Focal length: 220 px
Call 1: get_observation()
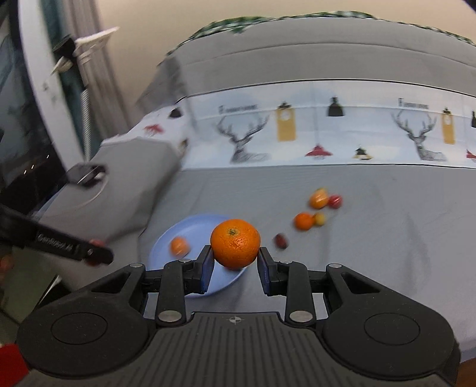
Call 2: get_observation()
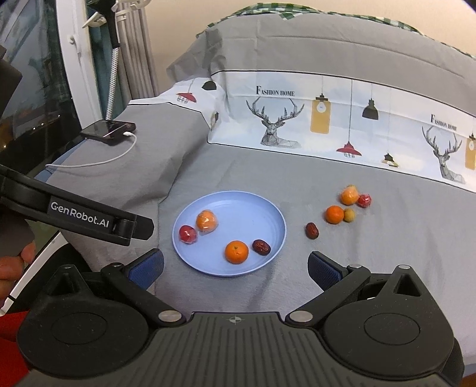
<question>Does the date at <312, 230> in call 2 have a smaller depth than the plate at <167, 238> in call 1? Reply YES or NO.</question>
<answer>YES</answer>
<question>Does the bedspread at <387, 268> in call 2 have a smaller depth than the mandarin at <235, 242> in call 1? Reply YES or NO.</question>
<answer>NO</answer>
